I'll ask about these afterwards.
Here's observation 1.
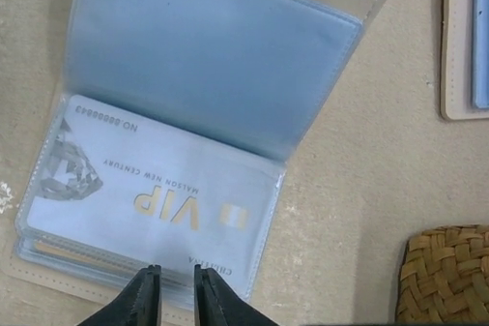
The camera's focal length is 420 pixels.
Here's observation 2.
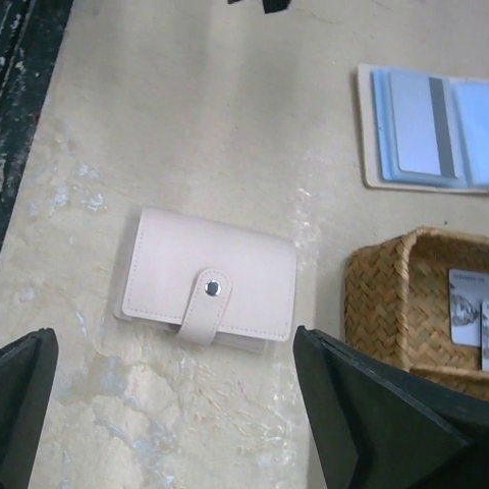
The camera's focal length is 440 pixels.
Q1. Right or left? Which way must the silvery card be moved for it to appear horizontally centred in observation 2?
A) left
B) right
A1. A

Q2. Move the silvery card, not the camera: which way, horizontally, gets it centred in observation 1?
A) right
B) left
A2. A

